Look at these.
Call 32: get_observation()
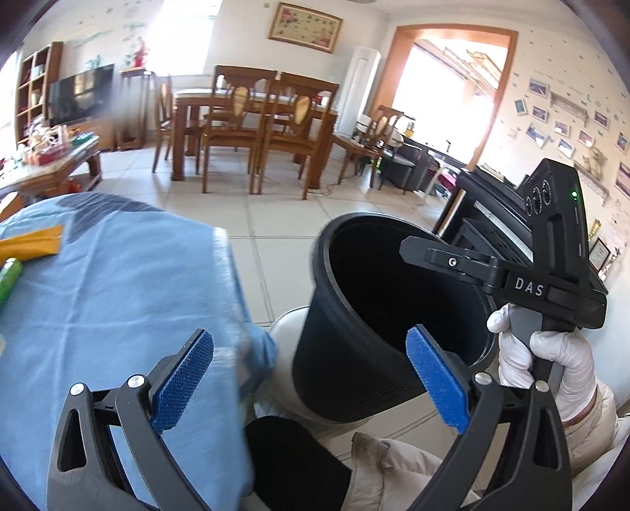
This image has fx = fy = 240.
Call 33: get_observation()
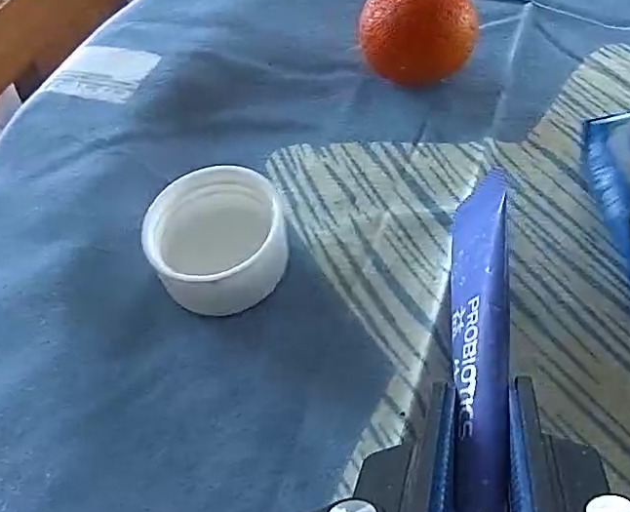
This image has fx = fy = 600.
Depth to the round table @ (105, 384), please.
14.3 cm

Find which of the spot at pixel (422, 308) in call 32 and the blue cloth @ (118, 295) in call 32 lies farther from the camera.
the spot at pixel (422, 308) in call 32

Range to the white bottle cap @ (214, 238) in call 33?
15.4 cm

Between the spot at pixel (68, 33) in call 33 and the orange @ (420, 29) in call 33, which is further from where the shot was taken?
the spot at pixel (68, 33) in call 33

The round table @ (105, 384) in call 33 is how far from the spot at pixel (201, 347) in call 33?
2.7 cm

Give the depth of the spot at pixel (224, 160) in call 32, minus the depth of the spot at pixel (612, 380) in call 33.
221.8 cm

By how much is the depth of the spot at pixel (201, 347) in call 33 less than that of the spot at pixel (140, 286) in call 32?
2.3 cm

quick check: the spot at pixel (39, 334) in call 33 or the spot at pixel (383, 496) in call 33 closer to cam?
the spot at pixel (383, 496) in call 33

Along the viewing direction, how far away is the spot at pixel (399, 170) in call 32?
284.6 cm

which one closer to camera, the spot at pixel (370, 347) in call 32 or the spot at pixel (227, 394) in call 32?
the spot at pixel (227, 394) in call 32

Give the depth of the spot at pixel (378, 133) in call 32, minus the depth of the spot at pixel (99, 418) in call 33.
240.7 cm

